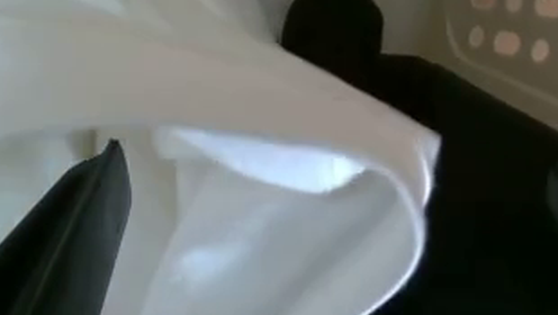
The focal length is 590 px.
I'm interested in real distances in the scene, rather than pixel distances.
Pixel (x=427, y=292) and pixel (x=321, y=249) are 0.072m apart.
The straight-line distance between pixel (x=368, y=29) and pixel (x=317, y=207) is 0.279m.
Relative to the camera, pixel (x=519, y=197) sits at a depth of 0.231m.
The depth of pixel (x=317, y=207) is 0.173m.
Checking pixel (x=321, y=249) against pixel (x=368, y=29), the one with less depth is pixel (x=321, y=249).
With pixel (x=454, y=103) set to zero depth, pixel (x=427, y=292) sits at -0.060m.
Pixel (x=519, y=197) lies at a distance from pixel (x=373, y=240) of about 0.099m.
